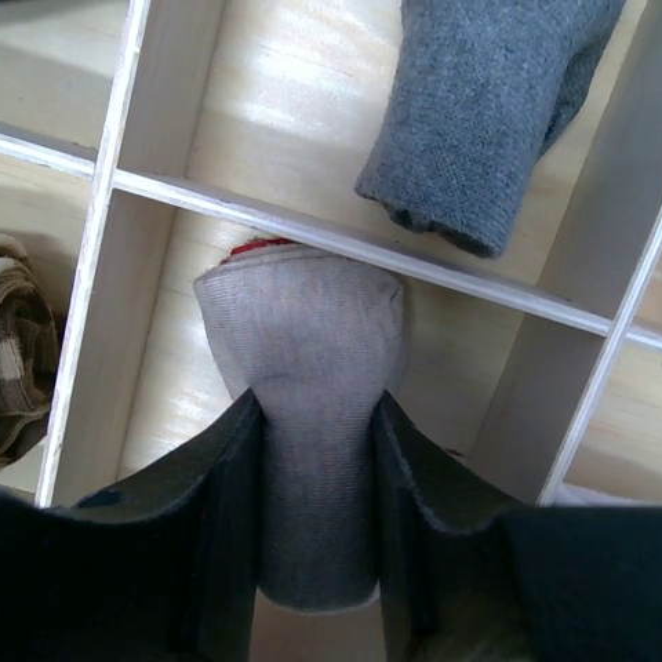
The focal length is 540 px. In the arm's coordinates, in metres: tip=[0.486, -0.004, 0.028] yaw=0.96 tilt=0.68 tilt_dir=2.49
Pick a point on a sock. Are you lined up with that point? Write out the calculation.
Sock: at (494, 75)
Spot straight below the gripper: (322, 398)
Error right in the image ≈ 0.030 m
Error up in the image ≈ 0.074 m
Image right, in the arm's axes = (cos(yaw), sin(yaw)) = (cos(0.96), sin(0.96)) = (0.574, 0.819)
Image up, in the arm's axes = (-sin(yaw), cos(yaw)) = (-0.819, 0.574)
Move = error right × image right + error up × image up = 0.030 × (0.574, 0.819) + 0.074 × (-0.819, 0.574) = (-0.043, 0.067) m
New position = tip + move = (0.486, -0.004) + (-0.043, 0.067) = (0.443, 0.063) m
Distance to move = √((-0.043)² + 0.067²) = 0.080 m
Lined up (within 0.02 m)? 0.080 ≥ 0.02, so no
